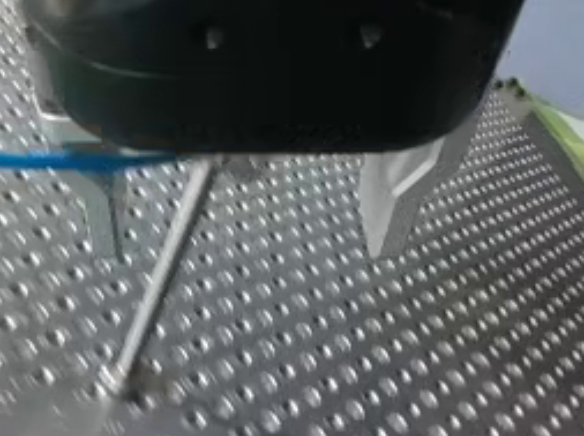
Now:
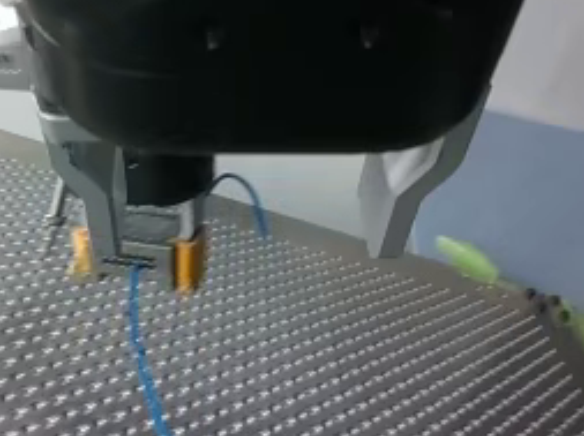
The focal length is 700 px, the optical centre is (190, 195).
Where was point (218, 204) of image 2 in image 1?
out of view
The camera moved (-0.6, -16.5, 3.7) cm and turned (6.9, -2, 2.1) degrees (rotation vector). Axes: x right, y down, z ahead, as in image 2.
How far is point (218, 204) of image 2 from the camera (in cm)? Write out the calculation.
In image 1: out of view, so can't triangulate
Estimated depth ≈ 77.1 cm
